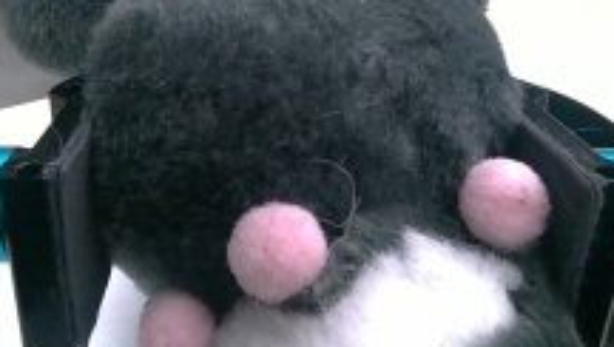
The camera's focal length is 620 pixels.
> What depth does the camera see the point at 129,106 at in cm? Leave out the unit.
8.1
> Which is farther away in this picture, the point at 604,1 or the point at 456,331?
point at 604,1
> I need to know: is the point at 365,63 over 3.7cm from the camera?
Yes.
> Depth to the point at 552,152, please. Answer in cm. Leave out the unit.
8.5
